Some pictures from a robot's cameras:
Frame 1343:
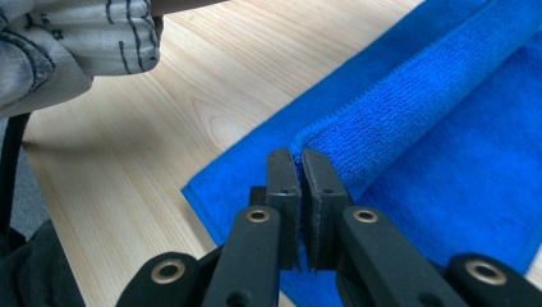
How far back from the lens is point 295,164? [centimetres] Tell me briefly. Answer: That's 11cm.
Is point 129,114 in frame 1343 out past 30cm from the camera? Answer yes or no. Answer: No
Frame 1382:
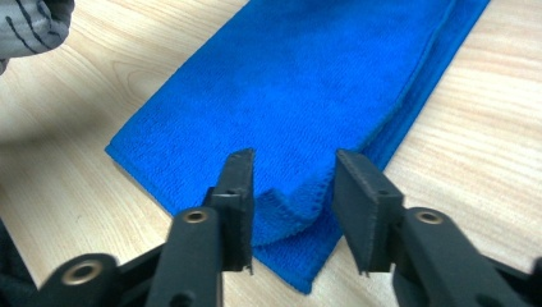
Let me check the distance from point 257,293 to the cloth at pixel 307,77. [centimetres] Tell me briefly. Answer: About 12cm apart.
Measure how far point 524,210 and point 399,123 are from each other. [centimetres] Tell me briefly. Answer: I'd say 6cm.
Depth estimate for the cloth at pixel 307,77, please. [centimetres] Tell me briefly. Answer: 17cm from the camera.
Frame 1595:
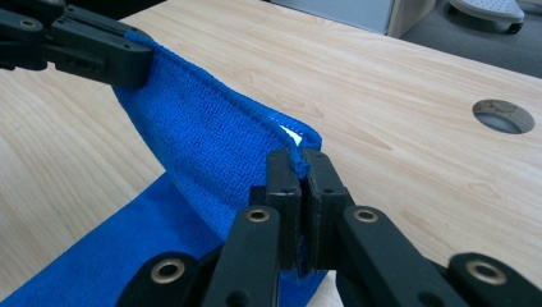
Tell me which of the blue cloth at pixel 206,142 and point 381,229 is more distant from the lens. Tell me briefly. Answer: The blue cloth at pixel 206,142, it's more distant.
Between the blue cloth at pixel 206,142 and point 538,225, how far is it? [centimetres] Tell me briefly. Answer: It comes to 23cm.
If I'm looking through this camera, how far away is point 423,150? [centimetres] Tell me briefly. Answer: I'd estimate 24cm.
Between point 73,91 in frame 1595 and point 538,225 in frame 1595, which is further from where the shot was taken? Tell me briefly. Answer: My answer is point 73,91 in frame 1595.
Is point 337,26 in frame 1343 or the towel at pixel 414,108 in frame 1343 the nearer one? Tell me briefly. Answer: The towel at pixel 414,108 in frame 1343 sits closer.
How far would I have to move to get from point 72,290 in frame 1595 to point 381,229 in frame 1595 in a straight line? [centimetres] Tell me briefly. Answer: About 20cm.
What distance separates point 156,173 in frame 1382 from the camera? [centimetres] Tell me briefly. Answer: Maybe 16cm.
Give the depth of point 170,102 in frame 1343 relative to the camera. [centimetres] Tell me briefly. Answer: Somewhere near 23cm.
